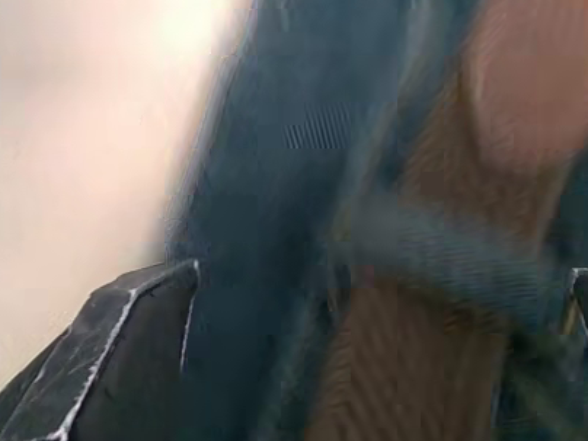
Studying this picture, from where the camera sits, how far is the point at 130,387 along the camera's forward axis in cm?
7.2

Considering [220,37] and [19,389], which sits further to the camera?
[220,37]

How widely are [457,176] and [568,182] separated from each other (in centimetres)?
2.9

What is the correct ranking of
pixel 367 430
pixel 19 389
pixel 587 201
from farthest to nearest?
pixel 587 201 > pixel 367 430 > pixel 19 389

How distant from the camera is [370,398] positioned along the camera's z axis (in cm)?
9.5

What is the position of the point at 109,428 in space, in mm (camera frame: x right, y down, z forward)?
(-21, 24, 67)

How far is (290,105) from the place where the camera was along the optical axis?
5.12 inches

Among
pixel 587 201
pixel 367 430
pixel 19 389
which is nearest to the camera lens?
pixel 19 389

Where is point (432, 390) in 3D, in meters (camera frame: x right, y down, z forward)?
(0.023, 0.029, 0.095)

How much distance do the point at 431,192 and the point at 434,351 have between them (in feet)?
0.096

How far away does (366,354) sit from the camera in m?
0.099

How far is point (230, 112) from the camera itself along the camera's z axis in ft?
0.429

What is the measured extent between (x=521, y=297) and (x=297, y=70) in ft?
0.234

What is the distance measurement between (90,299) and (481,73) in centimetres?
8.1

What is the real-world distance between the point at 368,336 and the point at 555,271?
0.123ft

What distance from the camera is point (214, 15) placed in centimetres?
13.9

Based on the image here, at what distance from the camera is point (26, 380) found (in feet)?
0.215

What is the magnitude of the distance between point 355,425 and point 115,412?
0.125 ft

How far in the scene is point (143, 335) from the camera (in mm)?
76

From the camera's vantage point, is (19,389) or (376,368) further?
(376,368)

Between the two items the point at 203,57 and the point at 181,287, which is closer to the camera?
the point at 181,287

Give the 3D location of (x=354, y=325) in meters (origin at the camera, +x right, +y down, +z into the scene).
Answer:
(0.011, 0.019, 0.101)

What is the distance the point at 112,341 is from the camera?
7.0 centimetres
